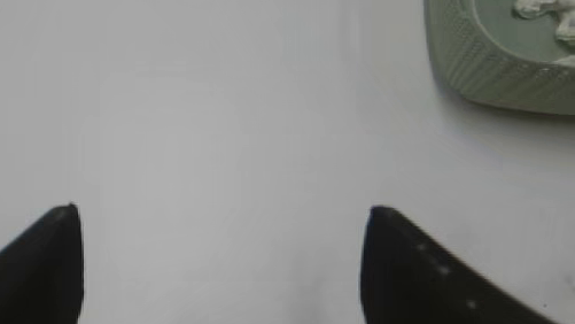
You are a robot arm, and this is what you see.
Which way, and how far, should the hand shift sideways to be centered on the wads at (x=533, y=2)? 9.7 in right.
In the approach direction, what's the distance between the fingertips and the wads at (x=533, y=2)? 13.5 in.
